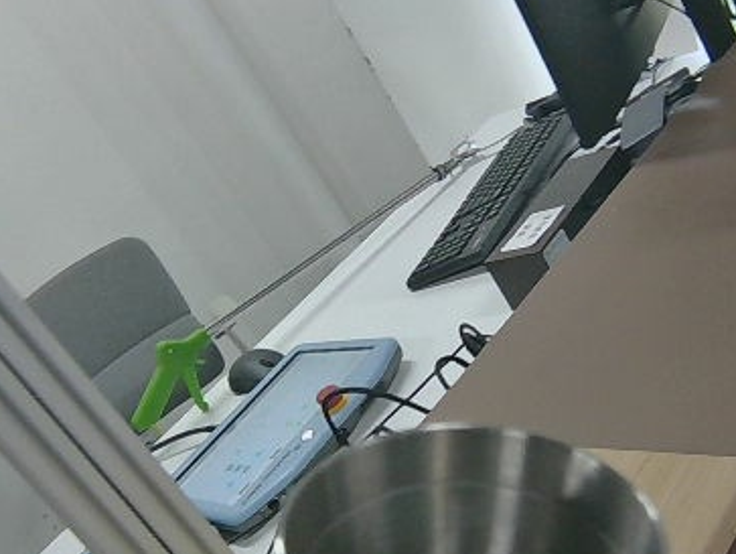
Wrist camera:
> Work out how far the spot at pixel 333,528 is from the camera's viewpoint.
158 mm, roughly.
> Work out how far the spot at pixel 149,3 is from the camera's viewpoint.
2592 mm, roughly.
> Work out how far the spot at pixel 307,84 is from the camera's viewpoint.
2537 mm, roughly.
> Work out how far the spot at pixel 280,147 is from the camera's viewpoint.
2690 mm, roughly.
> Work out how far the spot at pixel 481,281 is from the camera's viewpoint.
1197 mm, roughly.
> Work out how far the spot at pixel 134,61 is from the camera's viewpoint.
2692 mm, roughly.
